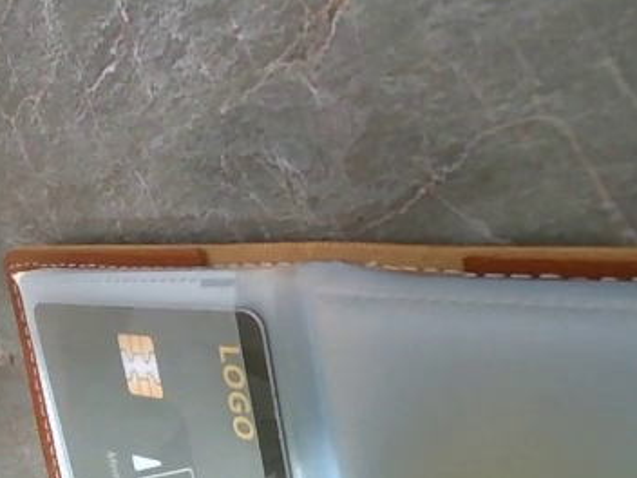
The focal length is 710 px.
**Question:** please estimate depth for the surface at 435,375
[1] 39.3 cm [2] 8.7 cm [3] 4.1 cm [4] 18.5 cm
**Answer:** 2

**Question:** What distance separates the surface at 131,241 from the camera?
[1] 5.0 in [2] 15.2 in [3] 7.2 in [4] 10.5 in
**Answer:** 1

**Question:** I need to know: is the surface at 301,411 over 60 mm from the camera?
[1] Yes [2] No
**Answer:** 1

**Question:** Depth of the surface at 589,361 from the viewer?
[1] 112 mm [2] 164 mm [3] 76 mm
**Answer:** 3

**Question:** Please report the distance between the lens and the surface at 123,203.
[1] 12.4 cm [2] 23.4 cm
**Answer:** 1

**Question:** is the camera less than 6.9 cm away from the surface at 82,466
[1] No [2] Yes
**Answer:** 1

